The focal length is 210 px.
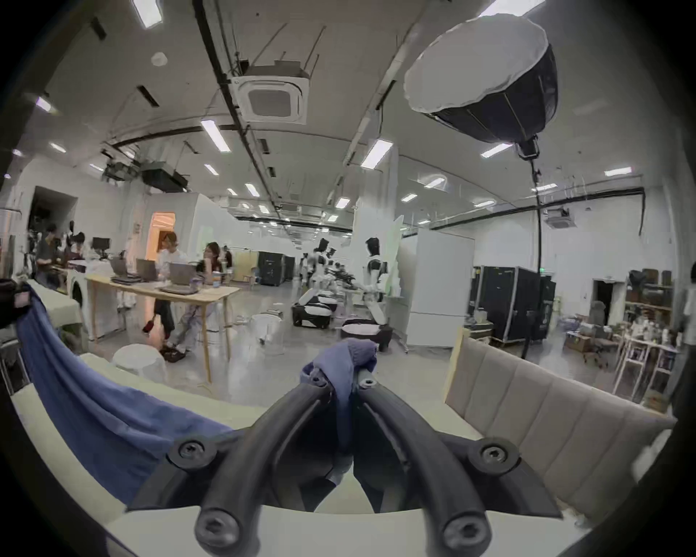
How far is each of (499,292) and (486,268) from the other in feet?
2.044

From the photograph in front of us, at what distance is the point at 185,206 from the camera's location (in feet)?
16.503

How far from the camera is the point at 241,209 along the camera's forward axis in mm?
7866

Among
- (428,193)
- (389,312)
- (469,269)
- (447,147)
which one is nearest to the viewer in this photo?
(469,269)

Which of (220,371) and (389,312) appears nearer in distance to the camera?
(220,371)

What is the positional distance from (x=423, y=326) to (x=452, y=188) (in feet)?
21.631

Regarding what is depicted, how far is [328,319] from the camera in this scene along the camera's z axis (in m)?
3.423

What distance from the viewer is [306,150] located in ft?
19.996

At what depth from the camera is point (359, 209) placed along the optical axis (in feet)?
18.557

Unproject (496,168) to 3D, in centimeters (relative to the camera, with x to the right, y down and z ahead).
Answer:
(497.0, -368.9, 507.4)

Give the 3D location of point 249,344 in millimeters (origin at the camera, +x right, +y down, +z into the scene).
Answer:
(-1245, 830, 2351)

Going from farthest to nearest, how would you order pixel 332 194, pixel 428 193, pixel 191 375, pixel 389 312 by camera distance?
1. pixel 332 194
2. pixel 428 193
3. pixel 389 312
4. pixel 191 375

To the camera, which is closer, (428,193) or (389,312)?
(389,312)

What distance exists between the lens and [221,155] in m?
5.985

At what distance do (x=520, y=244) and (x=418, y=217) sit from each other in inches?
190.38

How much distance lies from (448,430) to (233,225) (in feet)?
29.968

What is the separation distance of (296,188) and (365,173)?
13.317 ft

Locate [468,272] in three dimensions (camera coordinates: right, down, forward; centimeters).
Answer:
(183.4, -9.7, 281.3)

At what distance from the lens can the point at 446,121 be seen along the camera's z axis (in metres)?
0.655

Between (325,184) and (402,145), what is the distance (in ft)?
13.479

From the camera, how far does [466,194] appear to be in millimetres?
7054

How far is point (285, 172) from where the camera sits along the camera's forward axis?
7698 mm

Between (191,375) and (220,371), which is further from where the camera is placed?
(220,371)
